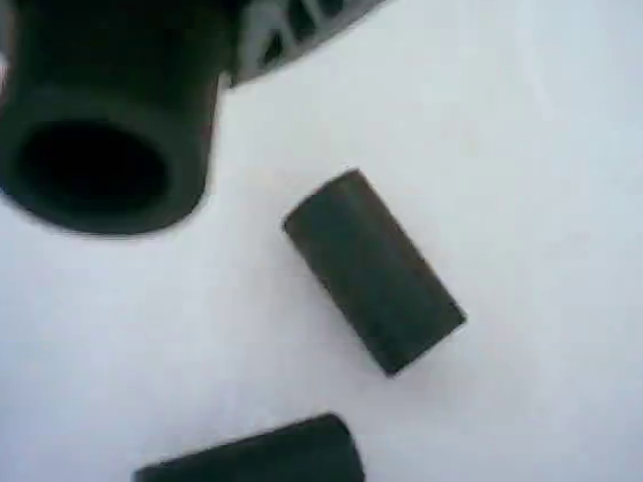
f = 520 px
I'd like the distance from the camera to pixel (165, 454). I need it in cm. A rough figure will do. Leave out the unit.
28
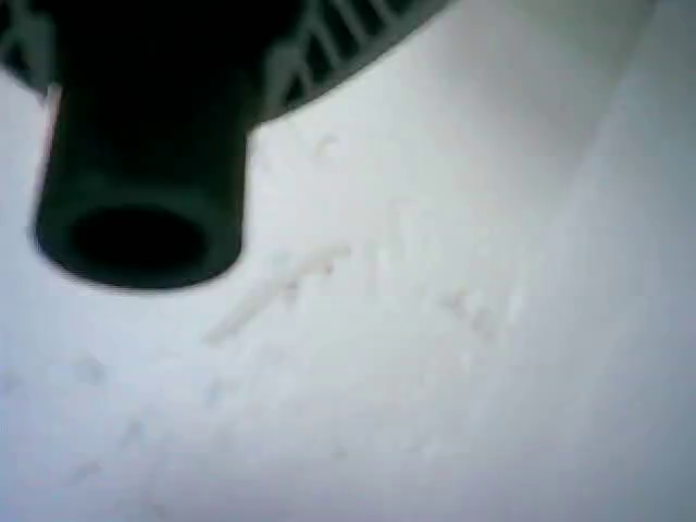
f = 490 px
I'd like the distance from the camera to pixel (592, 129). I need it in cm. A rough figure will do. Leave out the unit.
19
